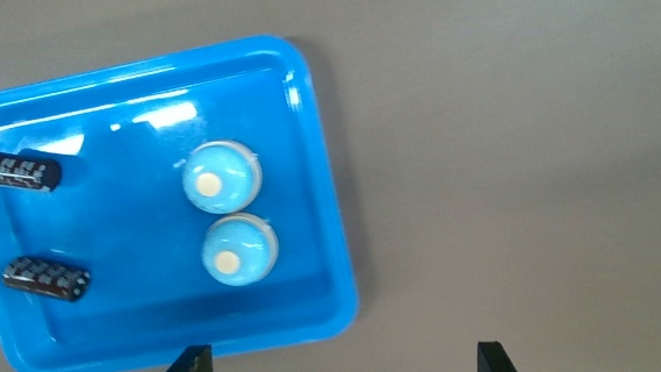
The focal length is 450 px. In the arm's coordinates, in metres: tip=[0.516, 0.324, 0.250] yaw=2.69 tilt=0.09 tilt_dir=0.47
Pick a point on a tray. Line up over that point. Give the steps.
Tray: pixel (122, 127)
Going straight down, the gripper lands at: (374, 203)
Gap right in the picture: about -0.224 m
Gap up in the picture: about 0.072 m
Picture right, in the arm's axes = (cos(yaw), sin(yaw)) = (cos(2.69), sin(2.69)) = (-0.900, 0.436)
Picture up, in the arm's axes = (-sin(yaw), cos(yaw)) = (-0.436, -0.900)
Move = gap right * picture right + gap up * picture up = -0.224 * (-0.900, 0.436) + 0.072 * (-0.436, -0.900) = (0.170, -0.162) m
Goal = tip + move = (0.516, 0.324) + (0.170, -0.162) = (0.686, 0.162) m
Distance to move = sqrt(0.170^2 + (-0.162)^2) = 0.235 m
Lined up before the move (within 0.02 m)? 0.235 >= 0.02, so no
